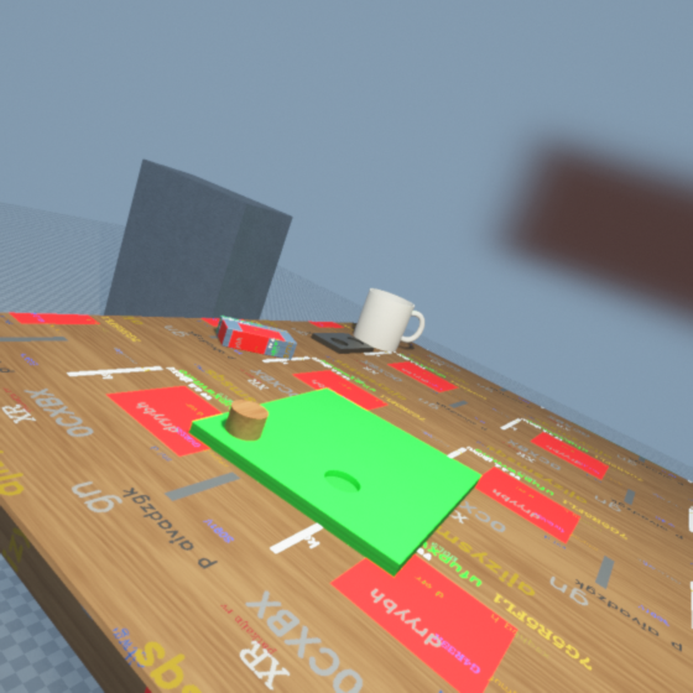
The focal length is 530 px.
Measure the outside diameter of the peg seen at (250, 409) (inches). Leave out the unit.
1.3
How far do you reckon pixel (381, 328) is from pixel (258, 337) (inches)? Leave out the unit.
12.5
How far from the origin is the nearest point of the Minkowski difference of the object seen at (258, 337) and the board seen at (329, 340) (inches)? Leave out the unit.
4.2
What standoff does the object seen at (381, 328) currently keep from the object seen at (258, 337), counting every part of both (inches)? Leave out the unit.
9.4
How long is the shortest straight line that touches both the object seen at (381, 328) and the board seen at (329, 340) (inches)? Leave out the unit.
1.1
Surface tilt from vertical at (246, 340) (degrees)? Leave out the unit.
0
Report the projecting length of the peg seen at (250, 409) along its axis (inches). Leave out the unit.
0.8
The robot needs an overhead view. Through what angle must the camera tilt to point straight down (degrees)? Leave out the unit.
76
